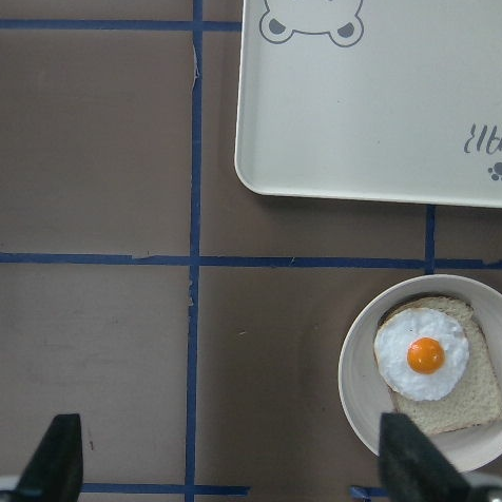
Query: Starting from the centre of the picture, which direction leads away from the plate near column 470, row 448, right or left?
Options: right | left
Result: left
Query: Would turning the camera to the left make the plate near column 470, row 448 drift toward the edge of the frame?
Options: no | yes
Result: yes
